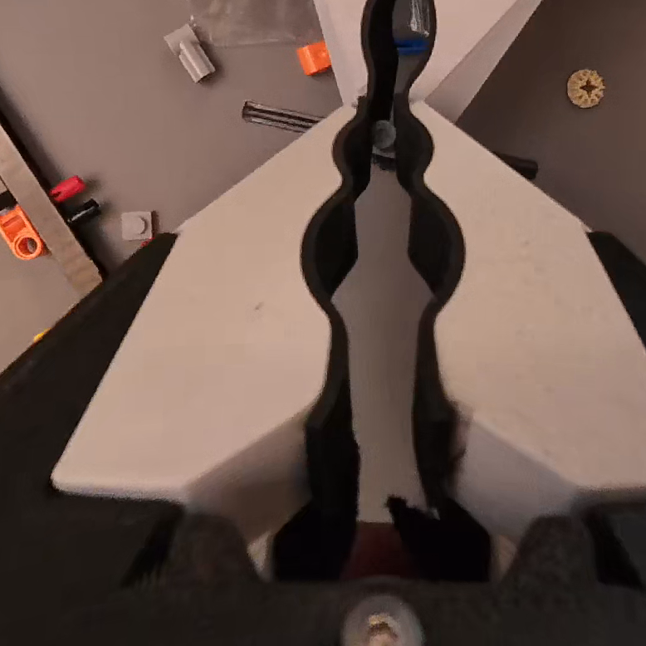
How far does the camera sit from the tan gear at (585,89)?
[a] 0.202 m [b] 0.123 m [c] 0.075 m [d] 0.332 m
[a]

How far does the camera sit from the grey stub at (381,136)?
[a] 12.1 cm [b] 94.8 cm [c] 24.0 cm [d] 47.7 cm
[a]

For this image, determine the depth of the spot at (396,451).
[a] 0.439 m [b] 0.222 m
[b]

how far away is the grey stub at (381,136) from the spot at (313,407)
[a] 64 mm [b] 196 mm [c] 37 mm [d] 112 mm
[a]

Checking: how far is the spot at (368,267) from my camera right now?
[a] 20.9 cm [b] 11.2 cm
[a]

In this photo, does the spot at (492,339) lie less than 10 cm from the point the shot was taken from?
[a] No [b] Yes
[b]

